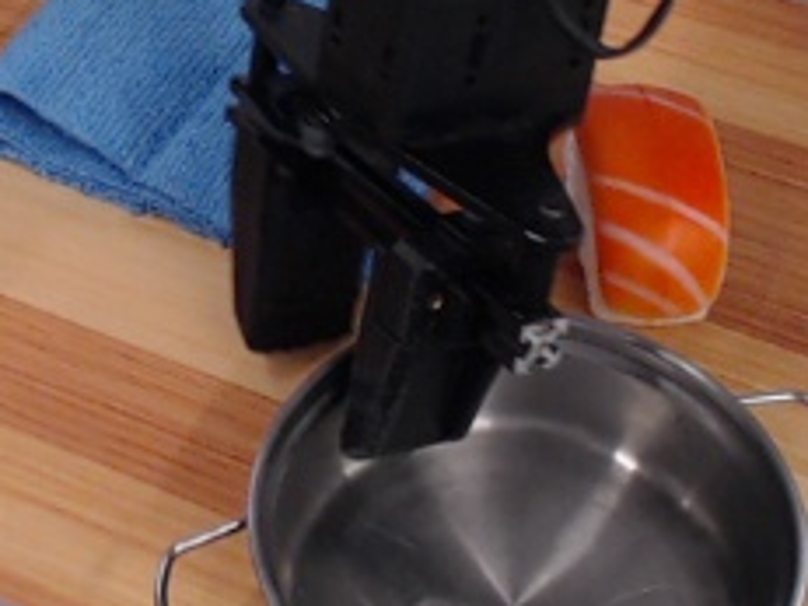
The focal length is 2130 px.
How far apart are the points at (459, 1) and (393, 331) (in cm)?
6.1
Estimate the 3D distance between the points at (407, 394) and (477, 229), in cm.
3.5
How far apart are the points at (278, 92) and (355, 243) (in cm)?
3.7
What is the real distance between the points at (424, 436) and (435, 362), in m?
0.017
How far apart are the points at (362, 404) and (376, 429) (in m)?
0.006
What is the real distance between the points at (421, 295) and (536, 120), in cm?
4.3
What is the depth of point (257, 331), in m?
0.438
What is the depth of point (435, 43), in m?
0.378
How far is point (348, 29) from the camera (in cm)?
39.0
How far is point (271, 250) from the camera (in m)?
0.429
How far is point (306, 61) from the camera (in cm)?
40.9
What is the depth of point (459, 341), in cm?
38.9
